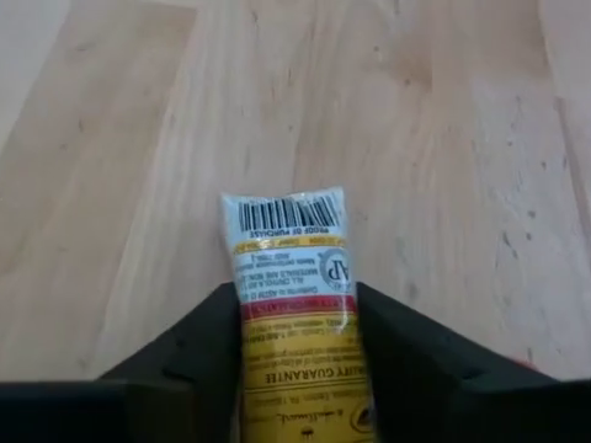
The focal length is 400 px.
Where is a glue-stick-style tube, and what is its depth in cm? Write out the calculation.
Position in the image: (294, 295)
Edge pixels: (242, 322), (356, 314)
Size in pixels = √((356 - 242)² + (322 - 314)²) = 114 px
Actual size ≈ 2.6 cm
Distance from the camera = focal length × actual size / size in pixels = 400 × 2.6 / 114 = 9.1 cm
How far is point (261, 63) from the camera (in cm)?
14.7
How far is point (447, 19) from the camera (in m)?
0.164
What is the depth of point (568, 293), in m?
0.117
